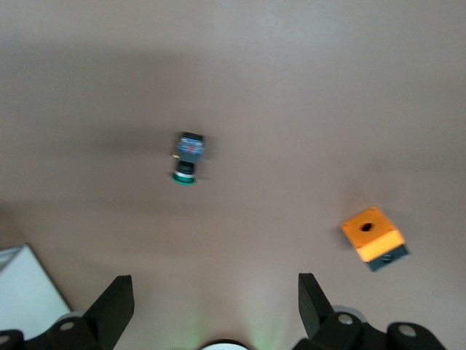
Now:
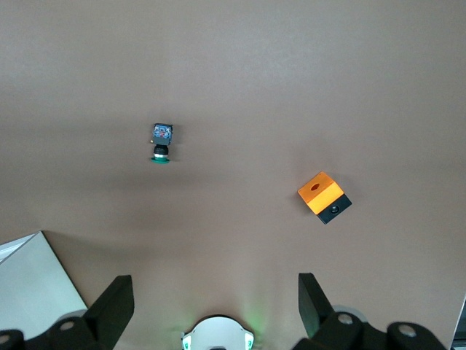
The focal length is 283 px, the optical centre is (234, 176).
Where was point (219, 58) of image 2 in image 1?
[276, 58]
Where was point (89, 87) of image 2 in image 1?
[98, 78]
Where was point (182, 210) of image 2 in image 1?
[202, 234]
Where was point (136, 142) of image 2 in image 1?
[154, 153]
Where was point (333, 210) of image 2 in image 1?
[386, 258]
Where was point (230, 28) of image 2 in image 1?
[297, 19]
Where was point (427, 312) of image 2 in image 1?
out of view
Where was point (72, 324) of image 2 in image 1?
on the gripper
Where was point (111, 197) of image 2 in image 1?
[116, 214]
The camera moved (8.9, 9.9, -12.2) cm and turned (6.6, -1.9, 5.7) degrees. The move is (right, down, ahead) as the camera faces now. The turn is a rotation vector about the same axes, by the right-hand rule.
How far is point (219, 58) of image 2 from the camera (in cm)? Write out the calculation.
Same point in image 1: (276, 58)
Lens distortion: small
With the camera's turn undone = (276, 58) rotated by (-6.6, 1.9, -5.7) degrees = (274, 90)
Shift in x = 274 - 219 = 55 px
Pixels from centre = 274 - 234 = 40 px
Depth = (focal length * move right - pixels from centre * move ahead) / shift = (283 * 8.9 - 40 * (-12.2)) / 55 = (2518.7 - (-488)) / 55 = 3006.7 / 55 = 54.7 cm
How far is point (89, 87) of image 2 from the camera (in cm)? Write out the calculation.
Same point in image 1: (98, 78)
Lens distortion: small
With the camera's turn undone = (98, 78) rotated by (-6.6, 1.9, -5.7) degrees = (106, 127)
Shift in y = 127 - 87 = 40 px
Pixels from centre = 127 - 176 = -49 px
Depth = (focal length * move down - pixels from centre * move ahead) / shift = (283 * 9.9 - (-49) * (-12.2)) / 40 = (2801.7 - 597.8) / 40 = 2203.9 / 40 = 55.1 cm
